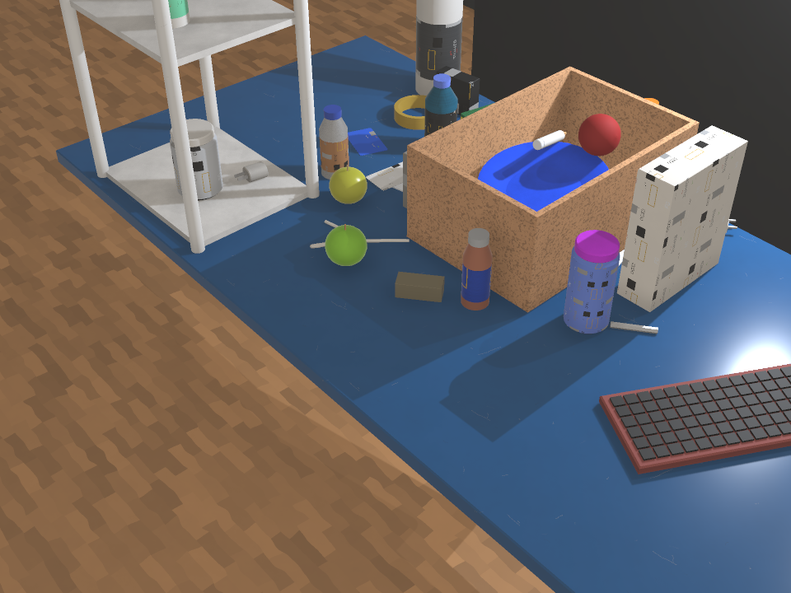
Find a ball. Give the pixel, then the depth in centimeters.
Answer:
[599,134], 161.1 centimeters

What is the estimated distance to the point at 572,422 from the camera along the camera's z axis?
1348 millimetres

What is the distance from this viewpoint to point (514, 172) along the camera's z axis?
5.489 ft

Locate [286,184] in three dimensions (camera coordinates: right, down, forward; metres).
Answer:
(-0.187, -0.193, 1.772)

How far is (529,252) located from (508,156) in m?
0.284

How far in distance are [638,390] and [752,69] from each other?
86.7 cm

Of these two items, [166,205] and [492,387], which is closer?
[492,387]

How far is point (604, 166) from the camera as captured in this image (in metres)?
1.635

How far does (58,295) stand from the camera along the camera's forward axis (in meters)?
2.856

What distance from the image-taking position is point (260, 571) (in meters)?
2.146

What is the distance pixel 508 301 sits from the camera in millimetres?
1542

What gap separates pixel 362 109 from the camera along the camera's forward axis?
1.994 m

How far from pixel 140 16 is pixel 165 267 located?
4.789 feet

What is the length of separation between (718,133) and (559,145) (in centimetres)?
28.0

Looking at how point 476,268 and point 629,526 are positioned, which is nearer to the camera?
point 629,526

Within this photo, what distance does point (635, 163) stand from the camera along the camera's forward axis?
1.530 m

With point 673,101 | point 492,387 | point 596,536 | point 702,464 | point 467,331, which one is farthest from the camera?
point 673,101

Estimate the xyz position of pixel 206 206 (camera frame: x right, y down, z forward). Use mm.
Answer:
(-315, -150, 1721)
